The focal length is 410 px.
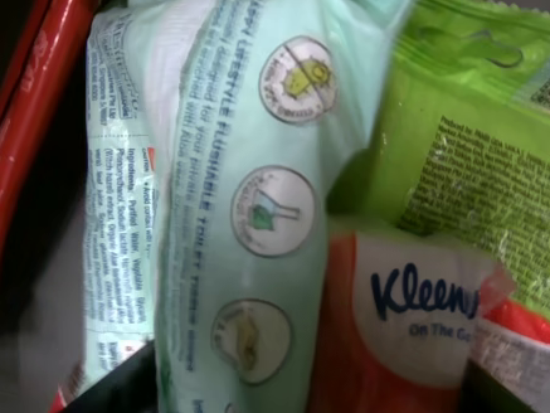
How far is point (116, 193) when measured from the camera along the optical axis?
0.09 meters

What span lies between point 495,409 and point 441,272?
24mm

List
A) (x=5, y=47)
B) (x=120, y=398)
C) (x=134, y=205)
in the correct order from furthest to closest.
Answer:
(x=5, y=47) > (x=134, y=205) > (x=120, y=398)

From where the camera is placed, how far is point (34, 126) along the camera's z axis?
0.336 ft

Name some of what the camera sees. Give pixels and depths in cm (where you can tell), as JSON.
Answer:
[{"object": "red-and-white Kleenex tissue pack", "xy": [407, 320], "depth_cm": 7.2}, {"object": "mint-green wipes packet", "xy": [256, 202], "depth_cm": 7.0}, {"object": "lime-green pouch", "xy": [526, 176]}]

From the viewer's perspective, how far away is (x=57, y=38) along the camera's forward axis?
0.321ft

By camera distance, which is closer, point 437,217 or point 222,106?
point 222,106

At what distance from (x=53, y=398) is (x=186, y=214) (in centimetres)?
10.1

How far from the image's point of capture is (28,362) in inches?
5.16

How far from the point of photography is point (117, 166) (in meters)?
0.09

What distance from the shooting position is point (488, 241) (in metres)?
0.10

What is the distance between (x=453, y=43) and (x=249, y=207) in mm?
70

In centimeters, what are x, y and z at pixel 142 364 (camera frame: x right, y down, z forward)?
(-2.4, 2.8, 7.4)

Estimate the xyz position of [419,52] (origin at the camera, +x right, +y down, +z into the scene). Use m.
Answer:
(0.036, -0.038, 0.100)

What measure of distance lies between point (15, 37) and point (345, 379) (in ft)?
0.40

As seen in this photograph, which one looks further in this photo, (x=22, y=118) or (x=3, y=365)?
(x=3, y=365)

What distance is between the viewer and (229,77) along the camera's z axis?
71 millimetres

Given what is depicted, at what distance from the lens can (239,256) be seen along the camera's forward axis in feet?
0.23
